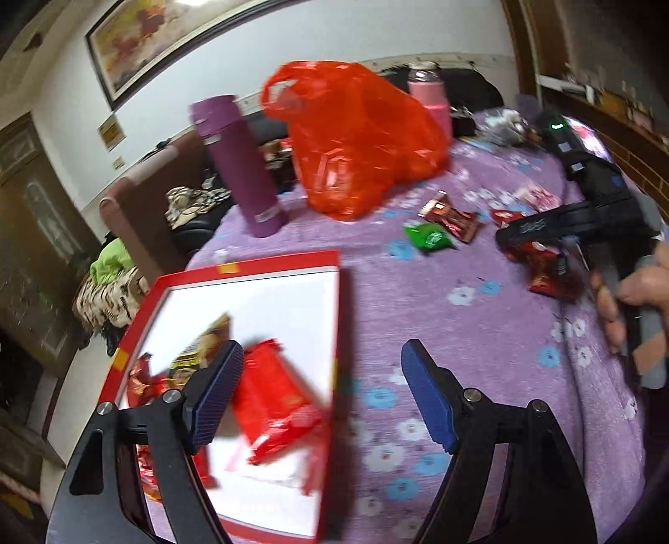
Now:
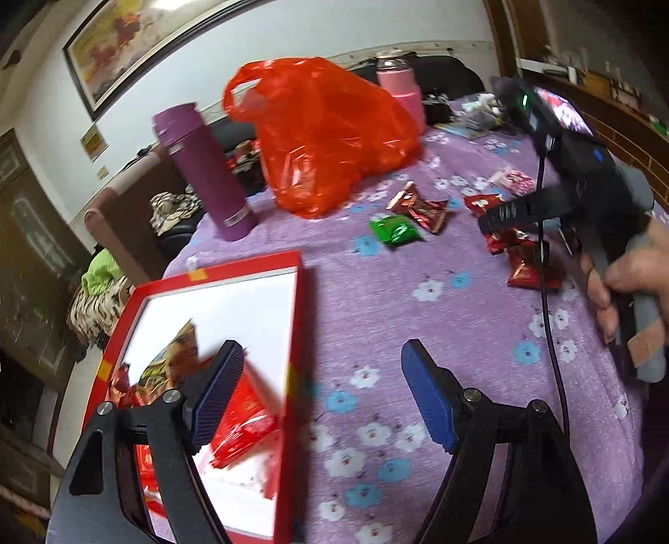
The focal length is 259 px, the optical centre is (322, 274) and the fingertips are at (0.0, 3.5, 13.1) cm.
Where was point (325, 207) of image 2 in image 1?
[358, 210]
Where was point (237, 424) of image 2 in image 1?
[276, 420]
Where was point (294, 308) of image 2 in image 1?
[336, 306]
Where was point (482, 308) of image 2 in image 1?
[509, 314]
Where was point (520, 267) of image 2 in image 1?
[541, 278]
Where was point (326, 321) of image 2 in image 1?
[364, 320]
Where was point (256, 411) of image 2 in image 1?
[297, 406]
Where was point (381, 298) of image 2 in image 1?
[417, 301]
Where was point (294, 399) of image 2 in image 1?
[335, 394]
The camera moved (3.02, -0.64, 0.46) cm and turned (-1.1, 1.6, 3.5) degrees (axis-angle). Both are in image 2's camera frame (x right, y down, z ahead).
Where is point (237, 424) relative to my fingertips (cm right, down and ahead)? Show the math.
In image 1: (276, 420)
Lens distortion: too large to triangulate
Estimated depth: about 14.1 cm
Right of the camera: about -5.5 cm
Down from the camera: about 9.8 cm
From the fingertips = (right, down, depth) - fingertips = (-5.5, 9.8, 14.1) - (0.0, 3.5, 13.1) = (-5.5, 6.3, 1.0) cm
Would closing now pinch that exact spot? no
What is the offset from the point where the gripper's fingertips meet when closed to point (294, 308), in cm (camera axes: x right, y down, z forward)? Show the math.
In image 1: (336, 306)
Lens distortion: small
Without the rotation = (336, 306) rotated by (1.1, -1.6, -3.5) degrees = (331, 300)
Shift in x = 331 - 294 = 37 px
Pixels from centre = 331 - 322 = 9 px
Depth = (focal length * move right - pixels from centre * move ahead) / shift = (259 * 3.02 - 9 * 0.46) / 37 = (782.18 - 4.14) / 37 = 778.04 / 37 = 21.0 cm
Right of the camera = (x - centre x) * depth / focal length = (294 - 322) * 21.0 / 259 = -2.3 cm
Down from the camera = (y - centre y) * depth / focal length = (308 - 274) * 21.0 / 259 = 2.8 cm
From the fingertips = (right, down, depth) - fingertips = (-2.3, 2.8, 21.0) - (0.0, 3.5, 13.1) = (-2.3, -0.7, 7.9) cm
Would closing now pinch that exact spot? no
